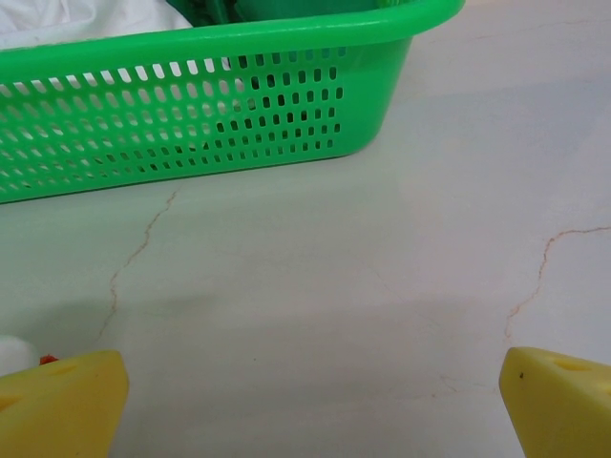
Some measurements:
In this picture, how far from the camera is point [586, 94]? Round it. Tell me briefly.
Looks like 26 centimeters.
Can you tell me whether point [356, 417] or the perforated basket wall at [191, 105] is closer to the camera? Answer in a sentence.
Point [356, 417] is the nearer one.
14 centimeters: is point [405, 82] farther than that from the camera?
yep
